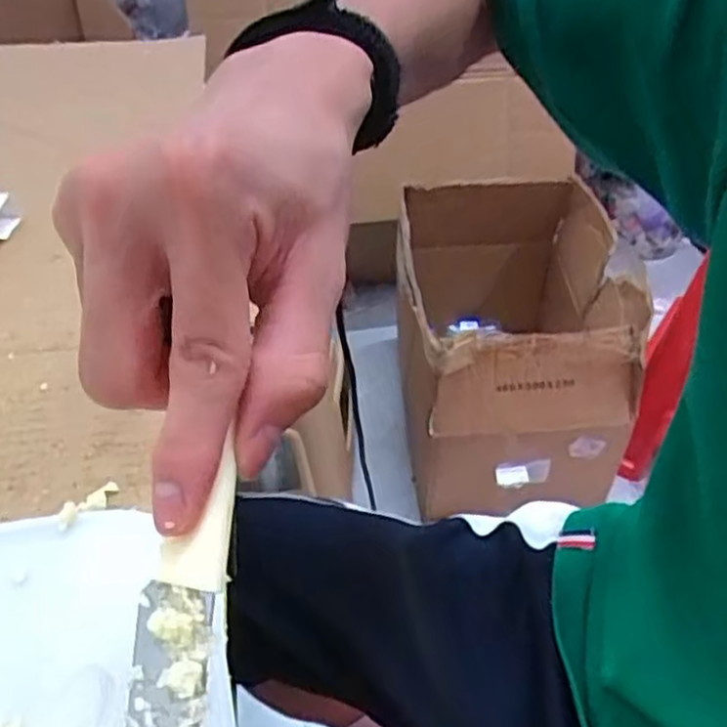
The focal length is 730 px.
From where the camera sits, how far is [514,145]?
1242 millimetres

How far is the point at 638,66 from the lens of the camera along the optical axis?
306 millimetres

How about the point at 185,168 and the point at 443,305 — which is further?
the point at 443,305

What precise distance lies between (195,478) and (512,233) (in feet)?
3.785

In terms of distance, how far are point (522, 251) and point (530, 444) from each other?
0.416 metres

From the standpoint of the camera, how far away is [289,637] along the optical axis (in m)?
0.529

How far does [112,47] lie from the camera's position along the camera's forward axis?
2.523 ft

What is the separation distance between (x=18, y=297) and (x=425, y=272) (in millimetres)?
876

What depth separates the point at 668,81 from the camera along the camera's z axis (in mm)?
302

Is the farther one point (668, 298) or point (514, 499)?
point (668, 298)

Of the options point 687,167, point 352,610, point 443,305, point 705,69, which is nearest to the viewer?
point 705,69

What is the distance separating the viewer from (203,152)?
0.170 m

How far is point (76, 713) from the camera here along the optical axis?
0.288 m

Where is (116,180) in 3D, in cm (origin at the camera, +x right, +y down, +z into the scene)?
(-5.9, -4.4, 17.4)

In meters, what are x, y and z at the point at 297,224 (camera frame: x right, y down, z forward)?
(-0.018, -0.037, 0.196)

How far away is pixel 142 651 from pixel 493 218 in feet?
3.640

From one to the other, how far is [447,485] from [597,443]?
225mm

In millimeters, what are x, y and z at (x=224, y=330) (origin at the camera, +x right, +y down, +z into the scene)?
(-35, -8, 181)

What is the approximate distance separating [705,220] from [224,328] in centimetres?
23.3

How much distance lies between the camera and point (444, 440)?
103.4 cm

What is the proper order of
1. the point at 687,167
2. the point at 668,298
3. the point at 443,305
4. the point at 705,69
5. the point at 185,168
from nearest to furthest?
1. the point at 185,168
2. the point at 705,69
3. the point at 687,167
4. the point at 443,305
5. the point at 668,298

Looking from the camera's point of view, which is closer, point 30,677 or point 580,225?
point 30,677

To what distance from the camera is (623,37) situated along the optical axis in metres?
0.304
